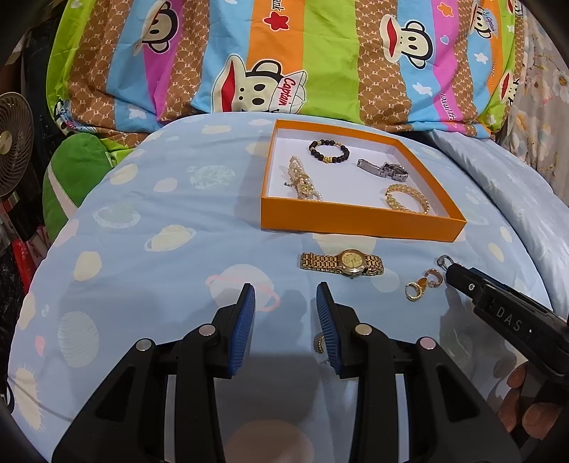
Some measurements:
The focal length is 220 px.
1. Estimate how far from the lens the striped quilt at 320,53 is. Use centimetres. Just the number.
39.8
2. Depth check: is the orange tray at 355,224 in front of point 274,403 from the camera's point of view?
No
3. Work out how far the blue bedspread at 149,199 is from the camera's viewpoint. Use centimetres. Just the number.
19.8
